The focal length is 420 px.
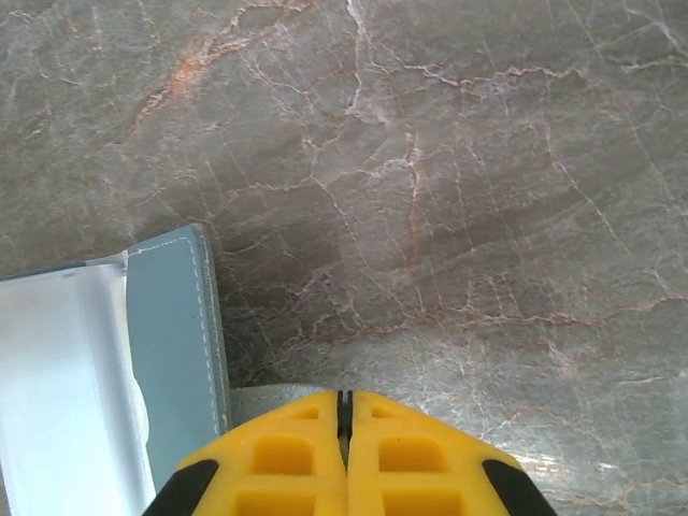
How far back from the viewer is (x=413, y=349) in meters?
0.132

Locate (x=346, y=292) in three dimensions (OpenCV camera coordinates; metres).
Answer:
(-0.001, 0.012, 0.137)

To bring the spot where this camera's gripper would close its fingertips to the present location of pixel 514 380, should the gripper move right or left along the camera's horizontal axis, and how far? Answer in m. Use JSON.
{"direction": "right", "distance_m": 0.049}

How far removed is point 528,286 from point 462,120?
0.170 feet

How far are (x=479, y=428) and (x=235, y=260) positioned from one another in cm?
9.7

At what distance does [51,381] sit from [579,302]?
0.600ft

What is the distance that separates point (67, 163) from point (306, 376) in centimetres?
12.5

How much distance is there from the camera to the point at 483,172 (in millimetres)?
122

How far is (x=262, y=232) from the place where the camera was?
143mm

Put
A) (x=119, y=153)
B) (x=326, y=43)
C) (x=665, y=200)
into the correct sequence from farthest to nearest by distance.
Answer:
(x=119, y=153), (x=326, y=43), (x=665, y=200)

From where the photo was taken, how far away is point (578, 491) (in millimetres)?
123

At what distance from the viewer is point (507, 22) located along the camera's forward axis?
117mm

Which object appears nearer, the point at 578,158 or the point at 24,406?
the point at 578,158

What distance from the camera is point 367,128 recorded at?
13.0 cm

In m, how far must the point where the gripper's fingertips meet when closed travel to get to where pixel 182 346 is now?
0.049

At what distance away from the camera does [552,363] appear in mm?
122

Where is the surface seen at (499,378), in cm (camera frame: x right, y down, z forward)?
(4.5, 3.7, 12.6)

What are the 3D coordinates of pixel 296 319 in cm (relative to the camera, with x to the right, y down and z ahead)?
(-1.8, 2.2, 14.2)

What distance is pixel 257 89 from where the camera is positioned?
0.456 ft

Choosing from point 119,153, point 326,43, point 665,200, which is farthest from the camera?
point 119,153

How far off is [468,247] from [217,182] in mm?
87

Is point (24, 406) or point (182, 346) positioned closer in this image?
point (182, 346)

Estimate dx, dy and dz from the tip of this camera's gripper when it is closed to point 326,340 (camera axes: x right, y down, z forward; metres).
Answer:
(-0.008, -0.007, 0.047)

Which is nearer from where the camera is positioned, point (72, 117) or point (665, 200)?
point (665, 200)

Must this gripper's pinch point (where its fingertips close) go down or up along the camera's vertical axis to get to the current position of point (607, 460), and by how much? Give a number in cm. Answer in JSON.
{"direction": "down", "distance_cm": 2.4}

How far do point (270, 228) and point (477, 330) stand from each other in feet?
0.244

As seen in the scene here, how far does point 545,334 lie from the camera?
0.122 m
